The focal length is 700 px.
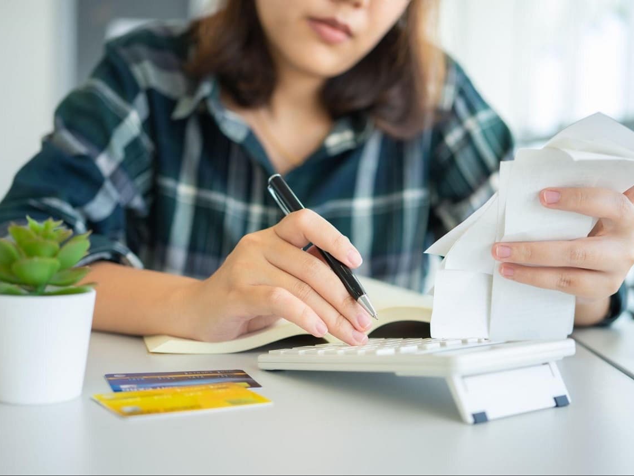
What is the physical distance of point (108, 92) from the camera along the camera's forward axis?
3.70ft

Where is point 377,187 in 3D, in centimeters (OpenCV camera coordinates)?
(11, -9, 130)

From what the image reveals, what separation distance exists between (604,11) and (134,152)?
9.38 feet

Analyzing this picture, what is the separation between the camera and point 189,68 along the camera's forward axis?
1215mm

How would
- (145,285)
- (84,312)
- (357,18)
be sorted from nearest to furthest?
(84,312) → (145,285) → (357,18)

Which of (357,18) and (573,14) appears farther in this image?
(573,14)

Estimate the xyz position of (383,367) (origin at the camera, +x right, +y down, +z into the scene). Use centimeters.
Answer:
(5, 10, 52)

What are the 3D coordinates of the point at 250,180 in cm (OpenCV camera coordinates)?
(-12, -10, 122)

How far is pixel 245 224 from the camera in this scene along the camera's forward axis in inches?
48.2

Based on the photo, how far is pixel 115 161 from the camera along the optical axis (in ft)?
3.55

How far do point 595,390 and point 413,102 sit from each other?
82 centimetres

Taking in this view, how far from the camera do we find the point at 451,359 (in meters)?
0.47

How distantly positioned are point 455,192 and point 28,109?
112 inches

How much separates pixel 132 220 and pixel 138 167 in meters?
0.13

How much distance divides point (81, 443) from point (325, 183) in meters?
0.86

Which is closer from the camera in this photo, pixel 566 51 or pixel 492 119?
pixel 492 119

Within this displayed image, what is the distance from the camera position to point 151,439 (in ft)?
1.42

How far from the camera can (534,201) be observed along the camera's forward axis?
0.60 metres

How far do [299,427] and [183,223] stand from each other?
0.80 metres

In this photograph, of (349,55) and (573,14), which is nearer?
(349,55)

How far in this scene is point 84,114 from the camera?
3.53 ft

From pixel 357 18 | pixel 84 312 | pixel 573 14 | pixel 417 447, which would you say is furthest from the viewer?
pixel 573 14

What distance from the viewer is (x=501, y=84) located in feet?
13.9
